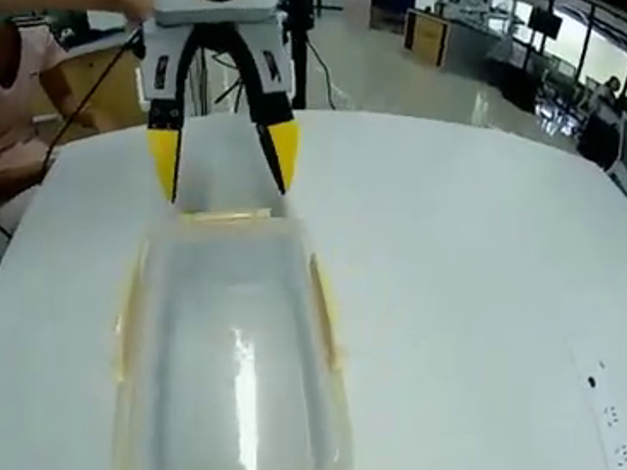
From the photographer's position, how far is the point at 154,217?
34.3 cm

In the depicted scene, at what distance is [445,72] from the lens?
13.615 ft

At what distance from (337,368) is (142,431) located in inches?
5.59

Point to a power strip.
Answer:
(612, 440)

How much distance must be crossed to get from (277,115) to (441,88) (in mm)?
3902

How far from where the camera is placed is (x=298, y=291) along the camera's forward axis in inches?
11.34

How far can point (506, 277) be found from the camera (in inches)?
13.37

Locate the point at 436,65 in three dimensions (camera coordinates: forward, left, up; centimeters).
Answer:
(426.0, -171.2, 231.5)

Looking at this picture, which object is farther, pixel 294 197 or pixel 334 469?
pixel 294 197

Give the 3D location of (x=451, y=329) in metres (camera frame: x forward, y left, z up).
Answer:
(0.281, -0.119, -0.072)

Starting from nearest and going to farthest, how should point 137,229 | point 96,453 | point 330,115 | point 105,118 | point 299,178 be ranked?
point 96,453
point 137,229
point 299,178
point 330,115
point 105,118

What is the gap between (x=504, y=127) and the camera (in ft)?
9.779

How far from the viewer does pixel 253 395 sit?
218mm

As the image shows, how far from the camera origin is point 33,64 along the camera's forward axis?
60.9cm

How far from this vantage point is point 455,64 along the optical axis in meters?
4.137

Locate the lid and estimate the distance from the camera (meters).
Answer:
[229,368], 0.231 meters

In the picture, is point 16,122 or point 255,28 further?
point 16,122

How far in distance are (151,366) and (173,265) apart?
100 millimetres

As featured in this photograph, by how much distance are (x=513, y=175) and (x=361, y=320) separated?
0.426m

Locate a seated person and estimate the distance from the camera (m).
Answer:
(5, 79), 0.547 m
